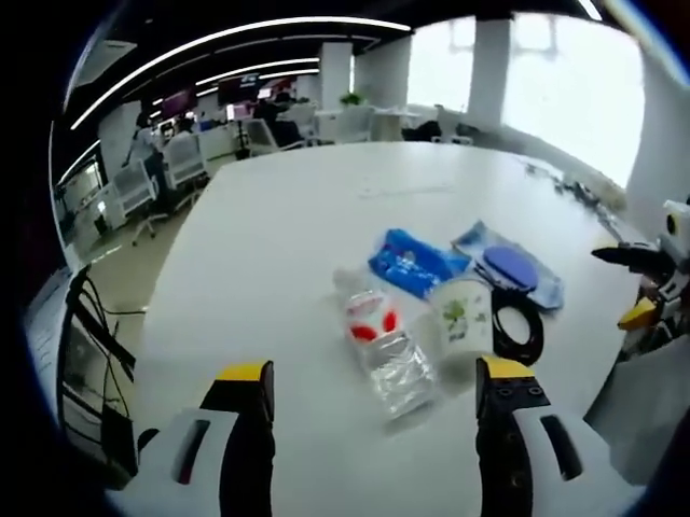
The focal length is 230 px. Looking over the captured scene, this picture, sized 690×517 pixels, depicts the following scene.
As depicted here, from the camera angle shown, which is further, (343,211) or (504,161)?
(504,161)

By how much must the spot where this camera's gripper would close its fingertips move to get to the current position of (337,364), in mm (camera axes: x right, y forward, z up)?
(-29, 97, -53)

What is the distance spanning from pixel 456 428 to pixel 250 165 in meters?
0.949

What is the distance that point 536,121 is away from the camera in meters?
1.623

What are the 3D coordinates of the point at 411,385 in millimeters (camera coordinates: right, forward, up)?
(44, 205, -121)

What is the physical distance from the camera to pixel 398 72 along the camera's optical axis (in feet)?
11.142

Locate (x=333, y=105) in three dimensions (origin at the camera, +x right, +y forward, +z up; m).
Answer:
(-0.799, 4.361, 3.752)

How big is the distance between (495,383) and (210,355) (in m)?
0.282

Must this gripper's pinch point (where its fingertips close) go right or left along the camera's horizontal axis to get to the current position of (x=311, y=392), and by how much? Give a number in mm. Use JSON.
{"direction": "left", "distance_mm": 54}

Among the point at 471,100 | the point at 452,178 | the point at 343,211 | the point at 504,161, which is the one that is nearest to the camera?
the point at 343,211

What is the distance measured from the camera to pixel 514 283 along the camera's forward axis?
12.16 inches

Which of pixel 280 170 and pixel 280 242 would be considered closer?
pixel 280 242

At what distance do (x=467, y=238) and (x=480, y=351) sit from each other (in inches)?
9.16

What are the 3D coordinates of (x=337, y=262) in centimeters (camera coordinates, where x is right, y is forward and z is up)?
(-4.4, 33.9, 0.4)

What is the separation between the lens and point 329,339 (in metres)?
0.244

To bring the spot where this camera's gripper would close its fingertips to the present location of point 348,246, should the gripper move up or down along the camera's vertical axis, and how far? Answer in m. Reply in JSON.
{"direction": "up", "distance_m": 0.081}

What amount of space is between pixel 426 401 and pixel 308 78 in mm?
6081

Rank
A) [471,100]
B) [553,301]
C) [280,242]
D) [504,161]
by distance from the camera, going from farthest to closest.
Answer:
1. [471,100]
2. [504,161]
3. [280,242]
4. [553,301]

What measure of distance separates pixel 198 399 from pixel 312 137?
2.549 meters

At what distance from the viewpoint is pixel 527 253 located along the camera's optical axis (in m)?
0.351

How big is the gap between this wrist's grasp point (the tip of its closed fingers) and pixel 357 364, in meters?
0.112

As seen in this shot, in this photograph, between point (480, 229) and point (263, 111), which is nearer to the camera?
point (480, 229)

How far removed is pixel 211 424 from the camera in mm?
49

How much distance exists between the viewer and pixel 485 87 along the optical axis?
2.002m

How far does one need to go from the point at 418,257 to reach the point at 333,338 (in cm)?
16.4

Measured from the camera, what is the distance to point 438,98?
2.853m

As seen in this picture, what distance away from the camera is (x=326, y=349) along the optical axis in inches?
9.22
